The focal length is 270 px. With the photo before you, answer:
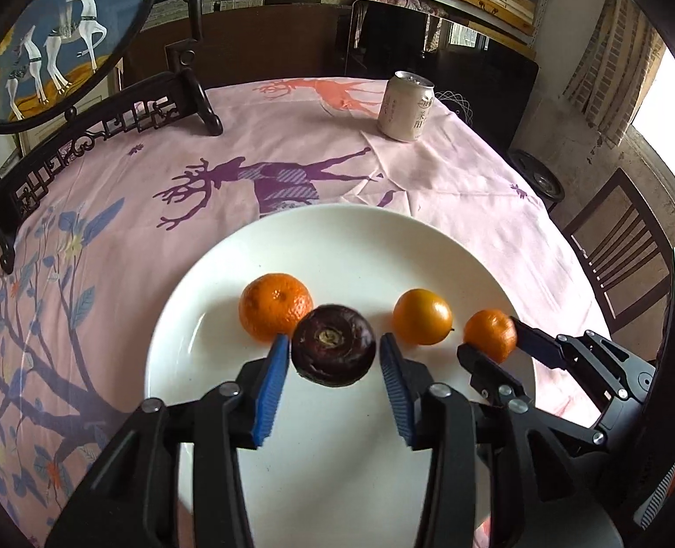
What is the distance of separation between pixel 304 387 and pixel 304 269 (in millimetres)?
82

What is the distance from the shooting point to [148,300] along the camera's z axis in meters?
0.17

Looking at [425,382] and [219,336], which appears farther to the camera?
[219,336]

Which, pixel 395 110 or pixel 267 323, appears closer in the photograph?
pixel 267 323

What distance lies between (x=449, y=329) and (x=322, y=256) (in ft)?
0.34

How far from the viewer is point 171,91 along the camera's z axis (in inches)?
10.10

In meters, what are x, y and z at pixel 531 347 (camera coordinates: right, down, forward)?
(0.130, 0.050, 0.141)

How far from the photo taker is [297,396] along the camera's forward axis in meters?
0.15

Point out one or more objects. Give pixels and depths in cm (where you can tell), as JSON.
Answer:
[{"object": "mandarin", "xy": [275, 306], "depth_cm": 14.6}, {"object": "white plate", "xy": [342, 237], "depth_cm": 20.0}, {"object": "smooth orange fruit", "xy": [422, 316], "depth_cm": 15.9}, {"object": "drink can", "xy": [405, 106], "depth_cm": 28.3}, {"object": "wooden chair", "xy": [617, 260]}, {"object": "dark purple fruit", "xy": [333, 351], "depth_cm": 11.1}]

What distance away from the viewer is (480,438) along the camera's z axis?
6.4 centimetres

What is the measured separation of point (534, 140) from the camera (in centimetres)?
103.2

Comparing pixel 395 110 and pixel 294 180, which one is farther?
pixel 395 110

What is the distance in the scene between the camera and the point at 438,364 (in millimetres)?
174

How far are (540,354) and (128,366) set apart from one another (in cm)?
28.4

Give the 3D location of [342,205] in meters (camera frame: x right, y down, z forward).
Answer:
(0.004, -0.051, 0.199)

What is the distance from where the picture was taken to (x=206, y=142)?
28.2 cm

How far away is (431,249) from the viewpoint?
0.657 feet

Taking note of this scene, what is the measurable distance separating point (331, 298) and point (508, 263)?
190 millimetres
